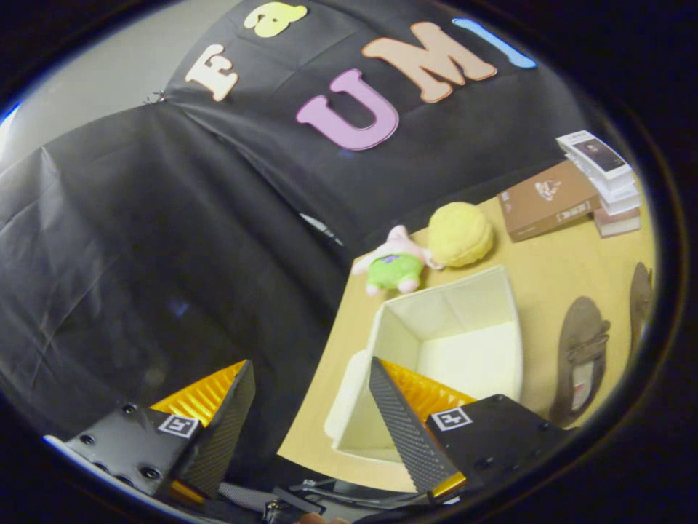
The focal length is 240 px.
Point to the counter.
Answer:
(540, 269)

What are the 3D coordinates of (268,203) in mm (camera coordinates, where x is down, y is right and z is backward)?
(-259, -298, -846)

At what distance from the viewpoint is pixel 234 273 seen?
2.149 ft

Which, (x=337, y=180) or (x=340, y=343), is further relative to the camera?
(x=337, y=180)

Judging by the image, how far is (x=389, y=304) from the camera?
0.378 meters

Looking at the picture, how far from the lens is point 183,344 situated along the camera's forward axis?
0.458 meters

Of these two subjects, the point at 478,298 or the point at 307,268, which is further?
the point at 307,268

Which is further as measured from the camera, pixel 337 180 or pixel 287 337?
pixel 337 180

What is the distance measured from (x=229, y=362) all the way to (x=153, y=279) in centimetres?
32.7

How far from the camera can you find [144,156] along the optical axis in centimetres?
50.4

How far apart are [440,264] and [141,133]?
113.6cm

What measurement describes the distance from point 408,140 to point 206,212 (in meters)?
0.724

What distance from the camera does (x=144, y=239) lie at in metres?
0.465

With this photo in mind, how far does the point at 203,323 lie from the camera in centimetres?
52.7

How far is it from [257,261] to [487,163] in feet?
2.938

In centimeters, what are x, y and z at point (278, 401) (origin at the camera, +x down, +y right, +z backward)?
(48.9, -19.9, -58.9)

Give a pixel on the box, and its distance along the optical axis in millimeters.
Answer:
[500,306], 317 millimeters

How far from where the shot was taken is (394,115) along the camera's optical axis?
25.71 inches

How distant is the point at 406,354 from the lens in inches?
14.89
